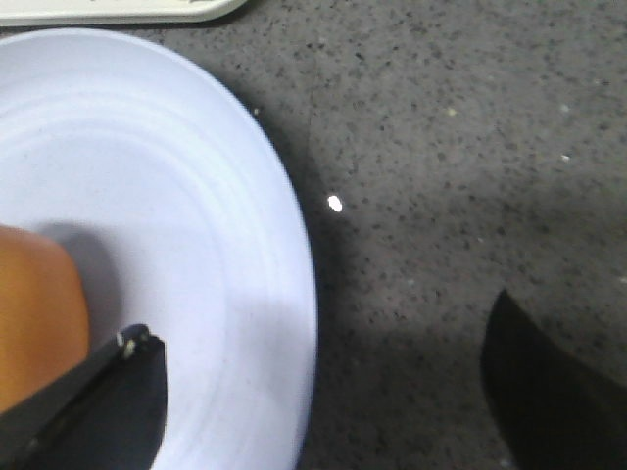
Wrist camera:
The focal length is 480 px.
1. From the camera's viewpoint, is the gripper to the left of the plate @ (133, 162)?
(a) No (b) Yes
a
2. Robot gripper question: is the orange @ (44, 320) more than 20 centimeters from the fingertips in a straight line?
(a) Yes (b) No
b
3. Which direction in the image, down or up, should the plate @ (133, 162) be moved toward the orange @ (44, 320)?
(a) up (b) down
b
